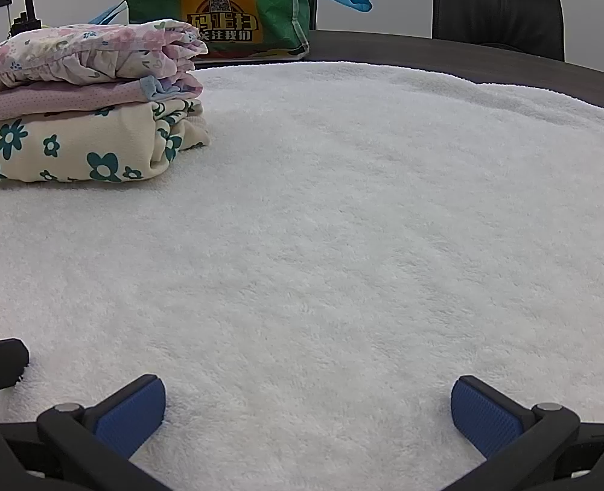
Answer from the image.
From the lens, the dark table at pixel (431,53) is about 26.1 in away.
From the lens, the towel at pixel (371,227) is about 8.8 in away.
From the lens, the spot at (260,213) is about 9.2 in away.
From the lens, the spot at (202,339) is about 5.9 in away.
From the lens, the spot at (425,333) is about 6.5 in away.
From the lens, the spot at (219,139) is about 12.0 in away.
